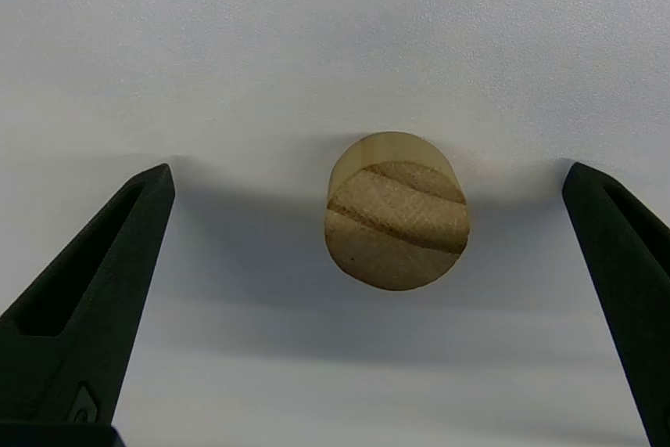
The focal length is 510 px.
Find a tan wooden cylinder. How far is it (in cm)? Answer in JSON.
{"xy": [395, 214], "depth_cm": 10.3}
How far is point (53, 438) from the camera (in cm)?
6.1
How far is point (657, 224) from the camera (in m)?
0.099
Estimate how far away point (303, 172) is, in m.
0.141
